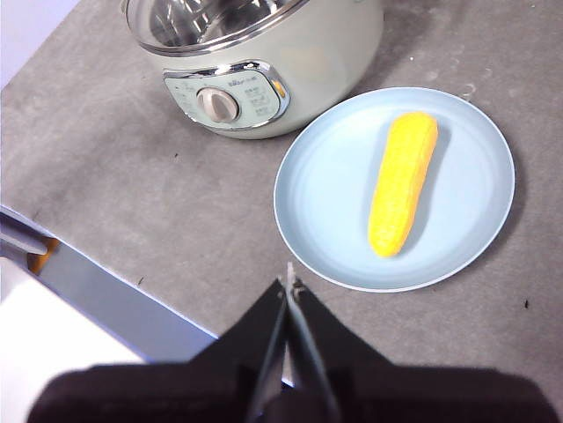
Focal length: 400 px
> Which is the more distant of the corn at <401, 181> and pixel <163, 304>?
Pixel <163, 304>.
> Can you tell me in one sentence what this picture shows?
A robot gripper points toward a grey surface holding a light blue plate with a yellow corn-like item on it, next to a pale green electric cooker with a dial.
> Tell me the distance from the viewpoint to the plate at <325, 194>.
About 378 millimetres.
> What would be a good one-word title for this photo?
Kitchenware
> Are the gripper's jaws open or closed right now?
They look closed.
